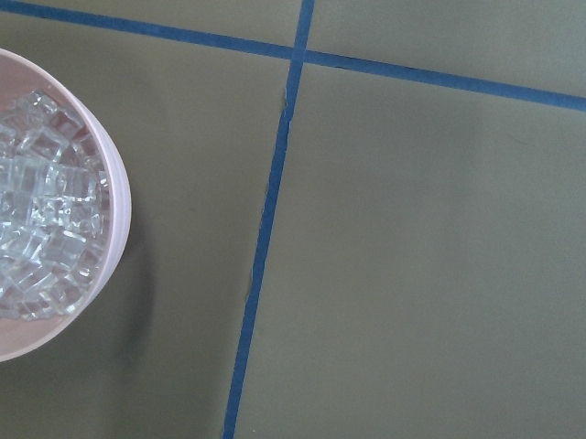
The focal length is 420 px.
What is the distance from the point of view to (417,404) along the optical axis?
0.35 metres

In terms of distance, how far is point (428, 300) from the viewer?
1.132 feet

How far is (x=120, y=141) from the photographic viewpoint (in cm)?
34.9

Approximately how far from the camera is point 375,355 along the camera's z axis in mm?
349

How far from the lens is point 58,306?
30.1cm

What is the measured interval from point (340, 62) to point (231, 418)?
1.009 feet

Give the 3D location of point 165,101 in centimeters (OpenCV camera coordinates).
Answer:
(-10.5, -9.5, 34.6)

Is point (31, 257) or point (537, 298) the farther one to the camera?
point (537, 298)

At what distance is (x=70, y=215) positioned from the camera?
0.30 metres

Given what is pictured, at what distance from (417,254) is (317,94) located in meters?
0.15

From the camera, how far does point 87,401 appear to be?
36.0 cm

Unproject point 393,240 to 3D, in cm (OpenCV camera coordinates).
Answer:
(8.0, 1.8, 34.4)

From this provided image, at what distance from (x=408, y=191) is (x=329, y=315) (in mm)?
121

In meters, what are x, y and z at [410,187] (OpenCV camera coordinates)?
(0.094, -0.024, 0.341)

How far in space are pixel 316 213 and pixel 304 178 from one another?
0.098 feet

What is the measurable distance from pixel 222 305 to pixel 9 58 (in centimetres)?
22.6

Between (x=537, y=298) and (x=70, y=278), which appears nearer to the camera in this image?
(x=70, y=278)

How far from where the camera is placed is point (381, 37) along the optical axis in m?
0.34

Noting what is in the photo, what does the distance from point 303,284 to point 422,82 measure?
0.620 feet

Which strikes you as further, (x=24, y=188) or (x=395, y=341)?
(x=395, y=341)

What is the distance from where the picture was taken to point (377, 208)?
0.34 metres
